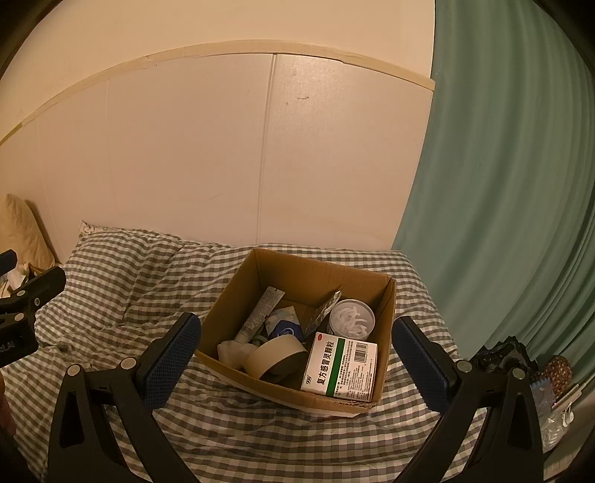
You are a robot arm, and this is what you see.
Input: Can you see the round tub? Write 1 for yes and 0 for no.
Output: 1
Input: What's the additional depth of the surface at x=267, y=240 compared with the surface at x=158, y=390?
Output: Approx. 468 millimetres.
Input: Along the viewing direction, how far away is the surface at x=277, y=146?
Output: Approx. 410 millimetres.
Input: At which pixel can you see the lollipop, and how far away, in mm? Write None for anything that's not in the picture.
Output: None
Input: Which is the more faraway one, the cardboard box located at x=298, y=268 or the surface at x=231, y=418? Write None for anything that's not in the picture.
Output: The cardboard box located at x=298, y=268.
